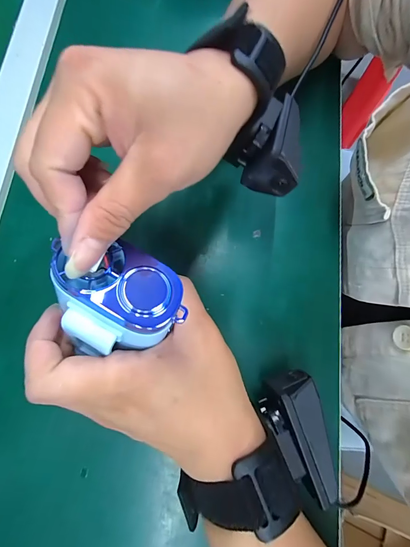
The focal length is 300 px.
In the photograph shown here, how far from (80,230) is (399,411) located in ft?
0.71

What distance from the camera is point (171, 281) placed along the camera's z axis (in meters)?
0.15

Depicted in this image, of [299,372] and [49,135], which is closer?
[49,135]

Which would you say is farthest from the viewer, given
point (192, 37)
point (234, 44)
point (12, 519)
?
point (192, 37)

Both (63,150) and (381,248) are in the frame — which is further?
(381,248)

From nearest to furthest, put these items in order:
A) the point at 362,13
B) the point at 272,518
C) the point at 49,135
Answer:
the point at 49,135, the point at 272,518, the point at 362,13

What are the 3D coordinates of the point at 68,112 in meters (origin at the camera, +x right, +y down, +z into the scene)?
(-0.052, -0.062, 0.100)

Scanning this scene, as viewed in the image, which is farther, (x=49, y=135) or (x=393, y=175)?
(x=393, y=175)

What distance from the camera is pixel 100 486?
0.762 feet

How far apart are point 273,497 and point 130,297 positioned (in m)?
0.12

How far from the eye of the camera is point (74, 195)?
0.393 feet

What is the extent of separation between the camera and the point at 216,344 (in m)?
0.18

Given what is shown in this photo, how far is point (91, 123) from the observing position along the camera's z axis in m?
0.10

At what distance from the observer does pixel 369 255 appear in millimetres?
220

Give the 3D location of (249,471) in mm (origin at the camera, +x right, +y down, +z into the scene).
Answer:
(19, 94, 168)

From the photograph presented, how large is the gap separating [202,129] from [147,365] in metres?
0.11

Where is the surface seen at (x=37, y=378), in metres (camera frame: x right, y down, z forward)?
(-0.078, 0.045, 0.138)

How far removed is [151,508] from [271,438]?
111 millimetres

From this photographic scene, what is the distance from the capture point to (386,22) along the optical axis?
0.653 ft

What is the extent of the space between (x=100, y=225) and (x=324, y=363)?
20.8 centimetres

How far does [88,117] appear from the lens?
0.10m

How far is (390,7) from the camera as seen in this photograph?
189 mm

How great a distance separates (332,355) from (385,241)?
9.9cm
